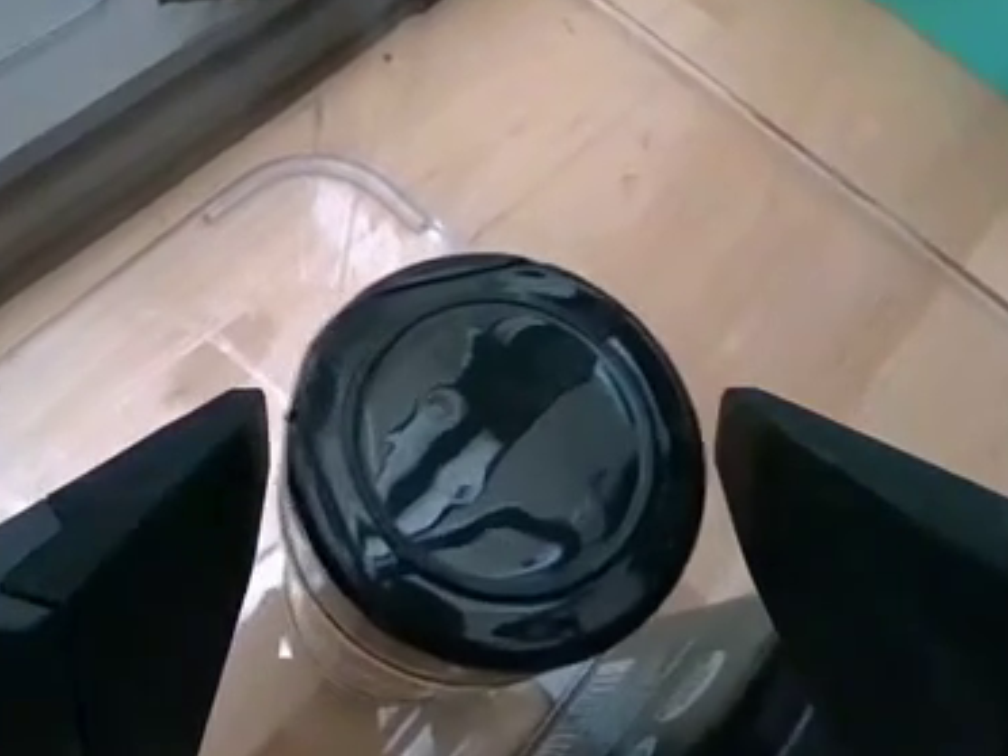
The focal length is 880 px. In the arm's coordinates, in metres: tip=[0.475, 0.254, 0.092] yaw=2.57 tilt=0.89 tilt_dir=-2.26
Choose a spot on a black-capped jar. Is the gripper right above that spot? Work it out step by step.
Black-capped jar: pixel (494, 456)
Going straight down, the gripper lands at: (486, 440)
Error right in the picture ≈ -0.004 m
Error up in the picture ≈ -0.010 m
Picture right, in the arm's axes = (cos(yaw), sin(yaw)) = (cos(2.57), sin(2.57)) = (-0.841, 0.541)
Picture up, in the arm's axes = (-sin(yaw), cos(yaw)) = (-0.541, -0.841)
Move = error right × picture right + error up × picture up = -0.004 × (-0.841, 0.541) + (-0.010) × (-0.541, -0.841) = (0.009, 0.006) m
Target = tip + move = (0.475, 0.254) + (0.009, 0.006) = (0.484, 0.260) m
Length of the move = √(0.009² + 0.006²) = 0.011 m
Lined up (within 0.02 m)? 0.011 < 0.02, so yes
